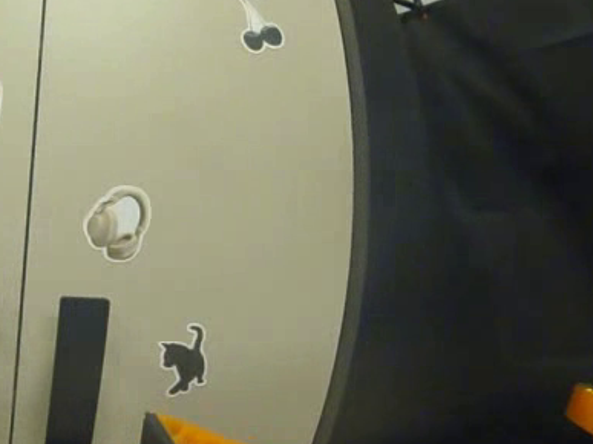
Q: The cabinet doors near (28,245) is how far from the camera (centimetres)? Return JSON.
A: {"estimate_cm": 26.3}
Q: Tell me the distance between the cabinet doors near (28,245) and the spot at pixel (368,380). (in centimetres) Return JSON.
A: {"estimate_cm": 83.0}
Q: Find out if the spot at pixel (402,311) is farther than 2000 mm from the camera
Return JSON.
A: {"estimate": false}
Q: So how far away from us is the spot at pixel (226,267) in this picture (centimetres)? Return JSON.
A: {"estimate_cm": 33.9}
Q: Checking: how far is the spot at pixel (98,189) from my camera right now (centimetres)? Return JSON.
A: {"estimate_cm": 28.6}
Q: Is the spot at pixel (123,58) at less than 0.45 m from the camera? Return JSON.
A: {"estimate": true}
